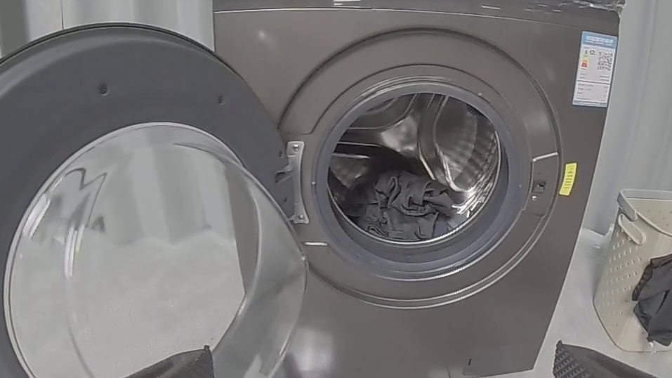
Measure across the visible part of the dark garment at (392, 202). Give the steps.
Physical size: about 21.5 cm
Endpoints: (353, 190), (447, 221)
Size in pixels = sqrt((447 - 353)^2 + (221 - 190)^2) = 99 px
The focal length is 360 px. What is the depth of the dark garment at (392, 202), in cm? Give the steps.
Depth = focal length * physical size / size in pixels = 360 * 21.5 / 99 = 78.2 cm
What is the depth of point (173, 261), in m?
0.340
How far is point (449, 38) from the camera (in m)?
0.480
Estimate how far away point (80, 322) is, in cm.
24.0
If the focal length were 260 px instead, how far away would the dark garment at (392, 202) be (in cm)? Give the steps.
Depth = focal length * physical size / size in pixels = 260 * 21.5 / 99 = 56.5 cm
